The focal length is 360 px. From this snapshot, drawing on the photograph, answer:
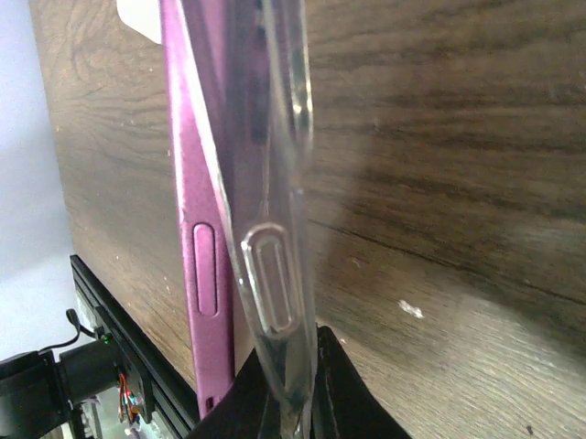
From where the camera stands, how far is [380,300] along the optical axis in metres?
0.13

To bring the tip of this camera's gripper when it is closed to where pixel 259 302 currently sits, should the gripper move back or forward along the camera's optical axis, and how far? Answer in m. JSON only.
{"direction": "back", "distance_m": 0.036}

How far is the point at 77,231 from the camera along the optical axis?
55.7 centimetres

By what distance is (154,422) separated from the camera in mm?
400

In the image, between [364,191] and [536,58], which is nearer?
[536,58]

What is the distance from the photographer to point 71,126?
1.487ft

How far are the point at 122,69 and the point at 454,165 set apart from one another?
27.6 cm

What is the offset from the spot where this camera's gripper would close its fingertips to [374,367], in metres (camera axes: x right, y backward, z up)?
(0.030, -0.042, -0.022)

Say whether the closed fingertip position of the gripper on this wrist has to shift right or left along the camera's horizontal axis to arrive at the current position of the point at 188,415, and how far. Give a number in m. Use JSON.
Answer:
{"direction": "left", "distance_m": 0.094}

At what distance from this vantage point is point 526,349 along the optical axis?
9.4cm

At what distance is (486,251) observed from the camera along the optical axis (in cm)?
9.7

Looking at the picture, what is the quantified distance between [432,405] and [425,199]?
70 mm

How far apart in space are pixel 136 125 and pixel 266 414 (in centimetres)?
27.0

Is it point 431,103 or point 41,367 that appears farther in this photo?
point 41,367

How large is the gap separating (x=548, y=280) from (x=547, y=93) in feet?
0.15

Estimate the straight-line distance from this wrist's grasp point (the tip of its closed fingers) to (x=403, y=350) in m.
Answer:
0.05

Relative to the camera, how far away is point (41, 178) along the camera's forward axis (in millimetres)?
621

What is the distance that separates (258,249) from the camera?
0.06 meters

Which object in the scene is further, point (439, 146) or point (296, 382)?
point (439, 146)

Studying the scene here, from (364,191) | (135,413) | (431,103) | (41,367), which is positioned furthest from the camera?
(135,413)

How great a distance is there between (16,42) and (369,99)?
0.69 meters

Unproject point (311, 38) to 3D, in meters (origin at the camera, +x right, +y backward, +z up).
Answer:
(0.007, -0.129, 0.066)

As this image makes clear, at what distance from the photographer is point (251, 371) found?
69 mm

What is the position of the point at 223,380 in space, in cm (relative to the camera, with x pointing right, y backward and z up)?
(-1.3, -7.0, -3.2)

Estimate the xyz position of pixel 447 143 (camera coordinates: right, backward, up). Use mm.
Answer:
(44, -100, 21)

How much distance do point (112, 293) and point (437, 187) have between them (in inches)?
17.86

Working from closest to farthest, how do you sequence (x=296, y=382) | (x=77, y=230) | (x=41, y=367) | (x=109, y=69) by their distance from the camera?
(x=296, y=382) < (x=109, y=69) < (x=41, y=367) < (x=77, y=230)
